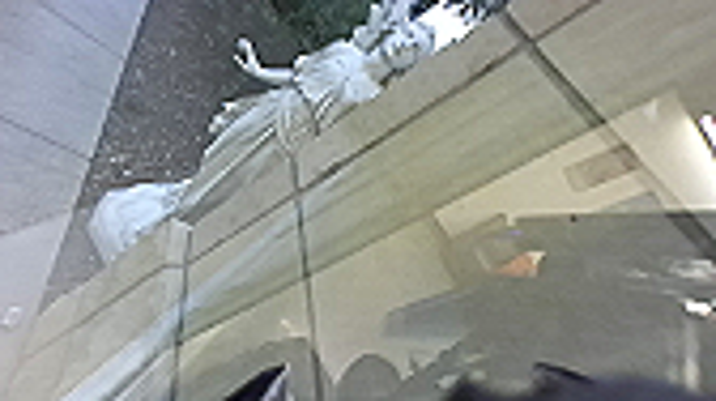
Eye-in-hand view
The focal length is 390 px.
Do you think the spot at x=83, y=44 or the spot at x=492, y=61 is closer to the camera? spot at x=492, y=61
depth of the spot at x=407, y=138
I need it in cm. 44
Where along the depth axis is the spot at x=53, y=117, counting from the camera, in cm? 135
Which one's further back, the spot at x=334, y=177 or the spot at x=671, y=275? spot at x=334, y=177
